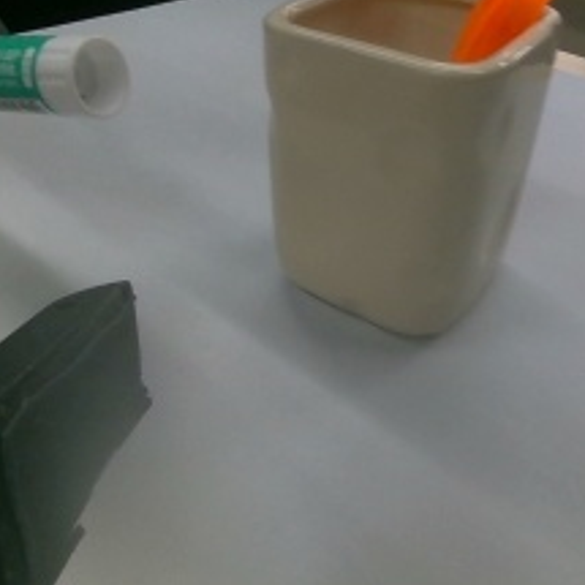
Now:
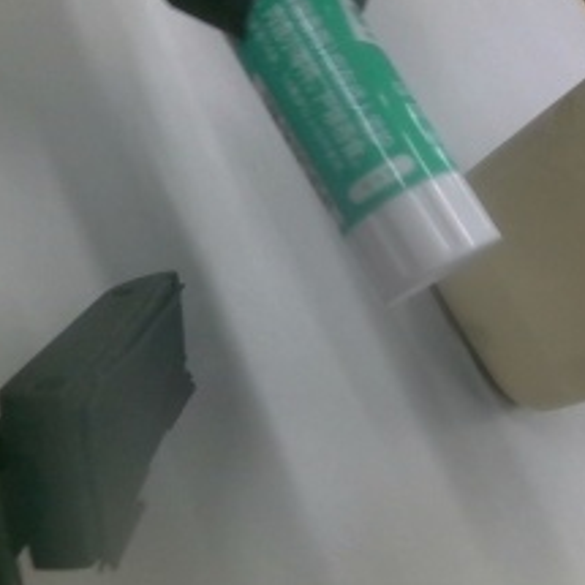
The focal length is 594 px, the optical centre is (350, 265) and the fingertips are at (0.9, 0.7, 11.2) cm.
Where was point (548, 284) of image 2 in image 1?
[352, 237]
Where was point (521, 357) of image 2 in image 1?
[387, 300]
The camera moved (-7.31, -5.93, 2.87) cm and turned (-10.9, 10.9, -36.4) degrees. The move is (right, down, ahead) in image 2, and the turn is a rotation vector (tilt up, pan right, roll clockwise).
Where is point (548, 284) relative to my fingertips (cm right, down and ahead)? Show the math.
Same point in image 1: (352, 237)
Lens distortion: small
Without the rotation = (352, 237) rotated by (10.9, -10.9, 36.4) degrees = (297, 99)
Parallax in x = 297 - 548 = -251 px
Pixels from centre = 297 - 350 = -53 px
Depth = (focal length · move right - pixels from centre · move ahead) / parallax = (594 · (-7.31) - (-53) · 2.87) / (-251) = (-4342.14 - (-152.11)) / (-251) = -4190.03 / (-251) = 16.7 cm
Right of the camera = (x - centre x) · depth / focal length = (548 - 350) · 16.7 / 594 = 5.6 cm
Down from the camera = (y - centre y) · depth / focal length = (284 - 265) · 16.7 / 594 = 0.5 cm
From the fingertips = (right, down, depth) - fingertips = (5.6, 0.5, 16.7) - (0.9, 0.7, 11.2) = (4.7, -0.2, 5.5) cm
Between the fingers? no
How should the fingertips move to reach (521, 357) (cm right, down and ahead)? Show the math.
Same point in image 1: (387, 300)
Lens distortion: small
Without the rotation = (387, 300) rotated by (10.9, -10.9, 36.4) degrees = (287, 174)
Parallax in x = 287 - 521 = -234 px
Pixels from centre = 287 - 350 = -63 px
Depth = (focal length · move right - pixels from centre · move ahead) / parallax = (594 · (-7.31) - (-63) · 2.87) / (-234) = (-4342.14 - (-180.81)) / (-234) = -4161.33 / (-234) = 17.8 cm
Right of the camera = (x - centre x) · depth / focal length = (521 - 350) · 17.8 / 594 = 5.1 cm
Down from the camera = (y - centre y) · depth / focal length = (357 - 265) · 17.8 / 594 = 2.8 cm
From the fingertips = (right, down, depth) - fingertips = (5.1, 2.8, 17.8) - (0.9, 0.7, 11.2) = (4.2, 2.1, 6.6) cm
Between the fingers? no
